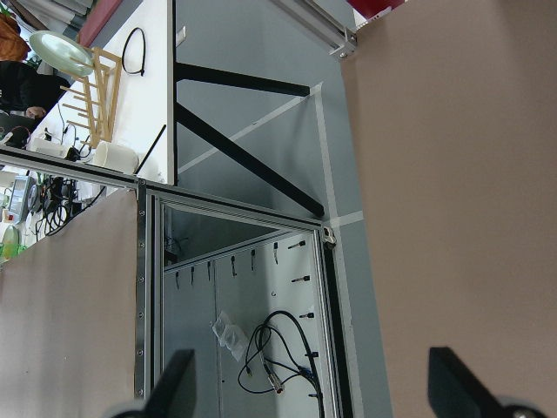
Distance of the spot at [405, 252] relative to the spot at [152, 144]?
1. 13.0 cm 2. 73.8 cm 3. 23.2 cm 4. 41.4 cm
2
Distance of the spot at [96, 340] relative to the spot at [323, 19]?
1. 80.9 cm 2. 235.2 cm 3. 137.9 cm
1
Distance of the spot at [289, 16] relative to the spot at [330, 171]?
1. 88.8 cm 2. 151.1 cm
1
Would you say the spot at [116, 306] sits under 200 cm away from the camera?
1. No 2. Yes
2
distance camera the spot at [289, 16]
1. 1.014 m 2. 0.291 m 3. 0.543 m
3
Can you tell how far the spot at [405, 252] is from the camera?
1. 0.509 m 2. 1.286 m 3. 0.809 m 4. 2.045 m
1
